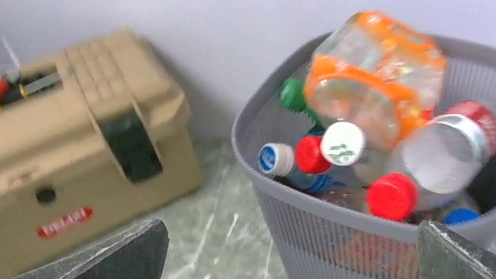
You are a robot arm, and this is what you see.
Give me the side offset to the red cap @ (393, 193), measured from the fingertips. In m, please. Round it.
Right by 0.06 m
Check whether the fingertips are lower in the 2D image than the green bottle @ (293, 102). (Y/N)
Y
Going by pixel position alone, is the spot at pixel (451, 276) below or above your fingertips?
Below
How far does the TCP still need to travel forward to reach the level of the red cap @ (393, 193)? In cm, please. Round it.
Approximately 10 cm
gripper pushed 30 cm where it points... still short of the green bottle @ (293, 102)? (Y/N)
N
